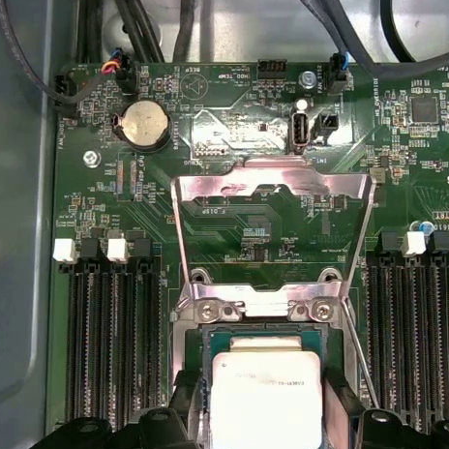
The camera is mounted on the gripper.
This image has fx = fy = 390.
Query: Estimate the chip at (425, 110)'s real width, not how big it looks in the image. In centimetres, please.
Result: 1.2 centimetres.
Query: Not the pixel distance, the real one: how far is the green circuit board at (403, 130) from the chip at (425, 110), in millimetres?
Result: 13 millimetres.
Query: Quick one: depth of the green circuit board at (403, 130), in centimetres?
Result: 16.9 centimetres.
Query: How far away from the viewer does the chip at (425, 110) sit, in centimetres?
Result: 16.9 centimetres.
